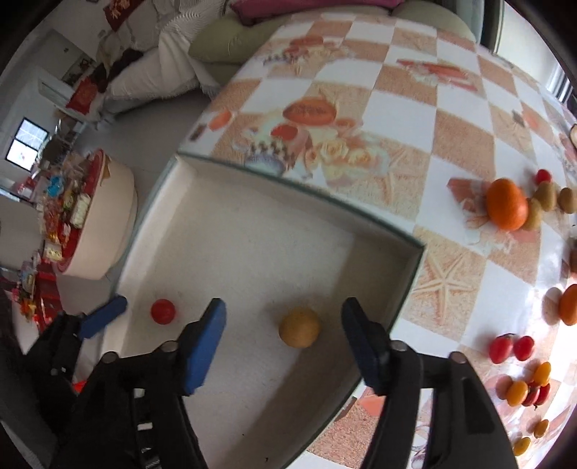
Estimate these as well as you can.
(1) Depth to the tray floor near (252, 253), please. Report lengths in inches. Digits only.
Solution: 6.3
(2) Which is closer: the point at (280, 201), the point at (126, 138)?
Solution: point at (280, 201)
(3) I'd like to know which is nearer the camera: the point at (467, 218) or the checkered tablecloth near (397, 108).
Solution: point at (467, 218)
